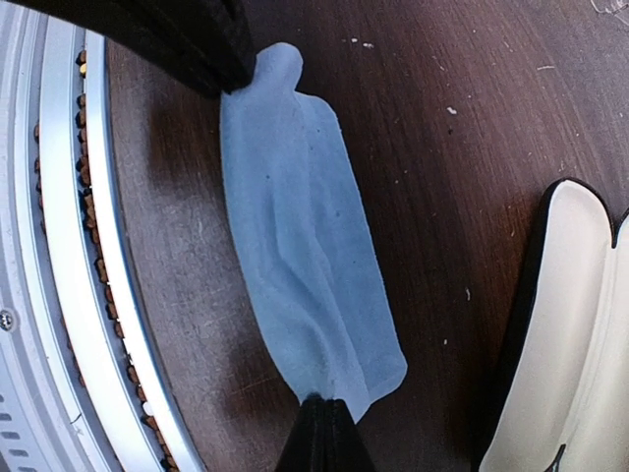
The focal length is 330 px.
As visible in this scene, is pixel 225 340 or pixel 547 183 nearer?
pixel 225 340

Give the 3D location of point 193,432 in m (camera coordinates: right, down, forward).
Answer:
(-0.055, 0.086, 0.120)

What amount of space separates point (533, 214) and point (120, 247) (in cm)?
19.3

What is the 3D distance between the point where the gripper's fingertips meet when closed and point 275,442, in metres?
0.051

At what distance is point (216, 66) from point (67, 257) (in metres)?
0.114

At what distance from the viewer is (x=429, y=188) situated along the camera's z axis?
0.139 metres

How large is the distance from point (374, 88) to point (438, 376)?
0.432ft

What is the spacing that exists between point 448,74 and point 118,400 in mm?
218

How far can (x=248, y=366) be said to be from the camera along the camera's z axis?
0.125 metres

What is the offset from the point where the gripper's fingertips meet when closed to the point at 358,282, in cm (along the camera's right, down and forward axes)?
(1.3, -3.6, 3.1)

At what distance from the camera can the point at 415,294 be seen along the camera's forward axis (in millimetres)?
135

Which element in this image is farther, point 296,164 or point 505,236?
point 505,236

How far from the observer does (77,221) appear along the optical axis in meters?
0.119

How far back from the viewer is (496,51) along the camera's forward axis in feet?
0.494

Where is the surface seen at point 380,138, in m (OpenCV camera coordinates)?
(0.026, -0.041, 0.138)

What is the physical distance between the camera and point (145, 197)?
0.409 ft

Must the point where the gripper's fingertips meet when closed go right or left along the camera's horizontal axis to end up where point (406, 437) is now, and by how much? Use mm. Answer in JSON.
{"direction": "right", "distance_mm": 38}

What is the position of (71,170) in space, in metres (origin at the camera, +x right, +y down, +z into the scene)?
(-0.113, -0.029, 0.121)

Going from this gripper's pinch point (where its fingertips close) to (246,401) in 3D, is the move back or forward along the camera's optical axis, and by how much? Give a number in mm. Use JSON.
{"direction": "forward", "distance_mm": 31}

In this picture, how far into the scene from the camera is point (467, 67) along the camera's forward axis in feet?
0.482

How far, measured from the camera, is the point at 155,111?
5.02 inches

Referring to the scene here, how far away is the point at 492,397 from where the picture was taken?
0.127 m

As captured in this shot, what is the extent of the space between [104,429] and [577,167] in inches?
11.17

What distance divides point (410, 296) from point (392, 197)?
4.2 cm

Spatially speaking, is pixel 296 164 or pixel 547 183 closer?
pixel 296 164
